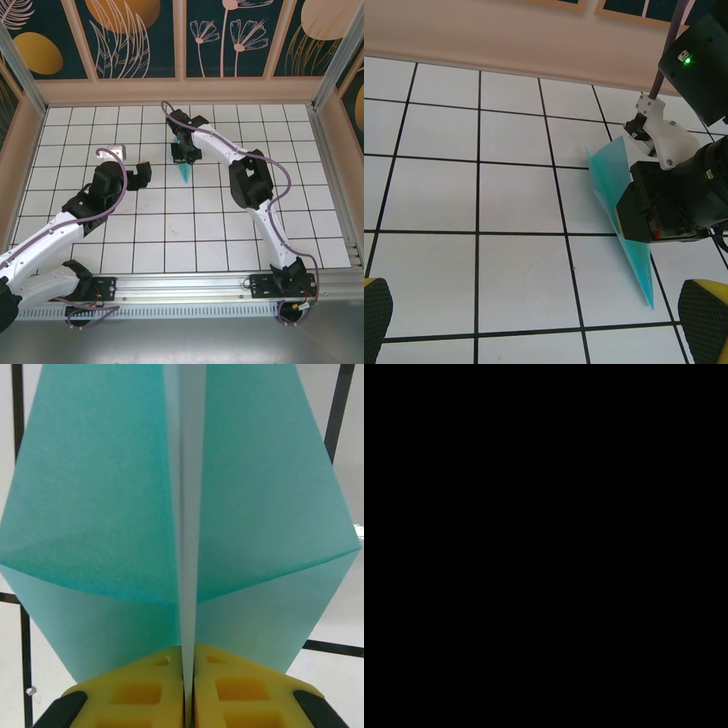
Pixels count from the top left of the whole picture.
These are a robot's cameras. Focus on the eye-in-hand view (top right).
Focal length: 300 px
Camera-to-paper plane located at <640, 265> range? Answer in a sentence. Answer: I'd estimate 32 cm.
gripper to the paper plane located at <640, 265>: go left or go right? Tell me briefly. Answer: Should be right.
